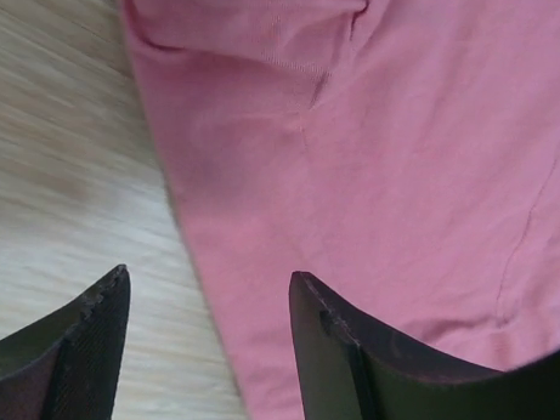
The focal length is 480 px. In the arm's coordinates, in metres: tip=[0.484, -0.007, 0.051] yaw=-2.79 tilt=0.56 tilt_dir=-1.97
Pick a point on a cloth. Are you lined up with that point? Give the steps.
Cloth: pixel (377, 101)
Where the gripper would land: (173, 225)
Error right in the picture ≈ 0.085 m
Error up in the picture ≈ 0.040 m
Picture right, in the arm's axes = (cos(yaw), sin(yaw)) = (cos(-2.79), sin(-2.79)) = (-0.939, -0.344)
Picture up, in the arm's axes = (-sin(yaw), cos(yaw)) = (0.344, -0.939)
Move = error right × picture right + error up × picture up = 0.085 × (-0.939, -0.344) + 0.040 × (0.344, -0.939) = (-0.066, -0.067) m
New position = tip + move = (0.484, -0.007) + (-0.066, -0.067) = (0.418, -0.074) m
Distance to move = √((-0.066)² + (-0.067)²) = 0.094 m
Lined up (within 0.02 m)? 0.094 ≥ 0.02, so no
